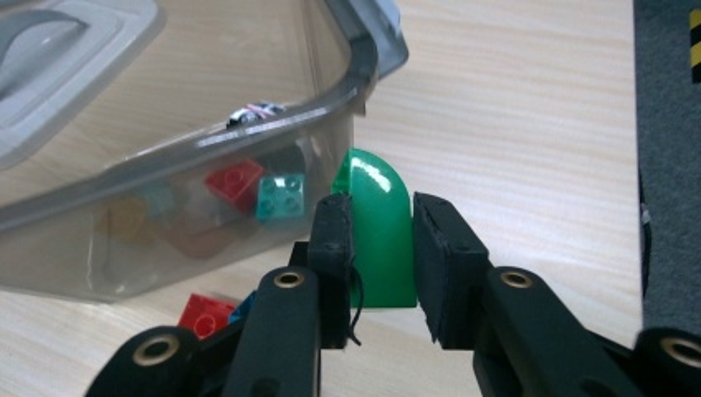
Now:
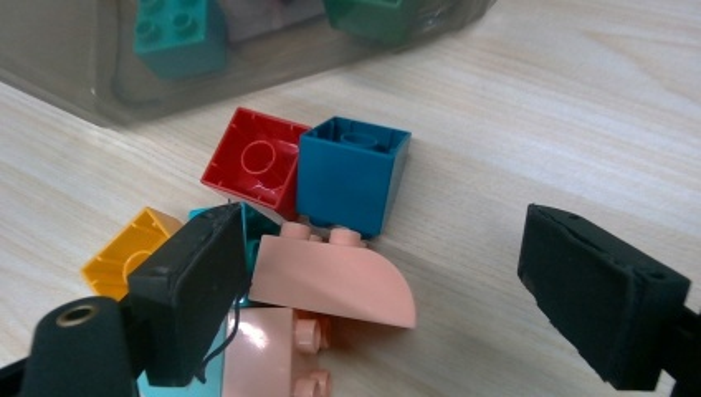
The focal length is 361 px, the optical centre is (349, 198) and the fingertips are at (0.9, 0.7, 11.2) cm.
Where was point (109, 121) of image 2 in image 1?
[102, 296]
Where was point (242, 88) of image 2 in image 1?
[197, 268]
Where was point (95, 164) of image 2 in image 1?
[89, 330]
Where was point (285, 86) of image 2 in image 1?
[225, 266]
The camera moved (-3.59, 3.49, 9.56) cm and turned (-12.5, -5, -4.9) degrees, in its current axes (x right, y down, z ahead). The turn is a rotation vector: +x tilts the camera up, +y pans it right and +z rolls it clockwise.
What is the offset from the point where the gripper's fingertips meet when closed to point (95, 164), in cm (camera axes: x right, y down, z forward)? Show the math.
Match in image 1: (89, 330)
Lens distortion: small
Corrected for the turn = (89, 330) rotated by (12.5, 5, 4.9) degrees = (138, 223)
Parallax in y = 223 - 164 = 59 px
Pixels from centre = 223 - 198 = 25 px
Depth = (focal length · move down - pixels from centre · move ahead) / parallax = (361 · 3.49 - 25 · 9.56) / 59 = (1259.89 - 239) / 59 = 1020.89 / 59 = 17.3 cm
Right of the camera ≈ -12.4 cm
Down from the camera ≈ -1.6 cm
From the fingertips = (right, down, depth) - fingertips = (-12.4, -1.6, 17.3) - (0.9, 0.7, 11.2) = (-13.3, -2.3, 6.1) cm
Between the fingers? no
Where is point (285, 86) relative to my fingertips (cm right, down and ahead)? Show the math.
Match in image 1: (225, 266)
Lens distortion: small
Corrected for the turn = (225, 266) rotated by (12.5, 5, 4.9) degrees = (259, 177)
Parallax in y = 177 - 86 = 91 px
Pixels from centre = 177 - 198 = -21 px
Depth = (focal length · move down - pixels from centre · move ahead) / parallax = (361 · 3.49 - (-21) · 9.56) / 91 = (1259.89 - (-200.76)) / 91 = 1460.65 / 91 = 16.1 cm
Right of the camera = (x - centre x) · depth / focal length = (285 - 349) · 16.1 / 361 = -2.9 cm
Down from the camera = (y - centre y) · depth / focal length = (86 - 198) · 16.1 / 361 = -5.0 cm
From the fingertips = (right, down, depth) - fingertips = (-2.9, -5.0, 16.1) - (0.9, 0.7, 11.2) = (-3.8, -5.7, 4.9) cm
Between the fingers? no
